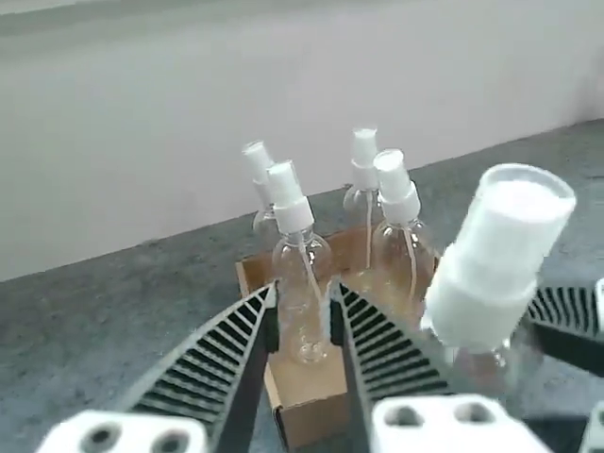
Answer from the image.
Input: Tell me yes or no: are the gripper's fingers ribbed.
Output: Yes, the gripper's fingers have ribs along them.
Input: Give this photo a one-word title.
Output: Bottles
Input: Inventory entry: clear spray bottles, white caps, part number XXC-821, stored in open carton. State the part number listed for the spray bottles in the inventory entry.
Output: The part number listed for the spray bottles is XXC-821.
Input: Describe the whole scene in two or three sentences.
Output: Clear spray bottles with white caps stand in and around an open cardboard box on a mottled grey surface, with a pale wall behind. Black ribbed gripper fingers with white mounts reach in from the bottom of the view. Another white-capped bottle appears large and blurry in the foreground on the right.
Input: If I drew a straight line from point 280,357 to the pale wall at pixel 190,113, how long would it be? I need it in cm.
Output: 25.6 cm
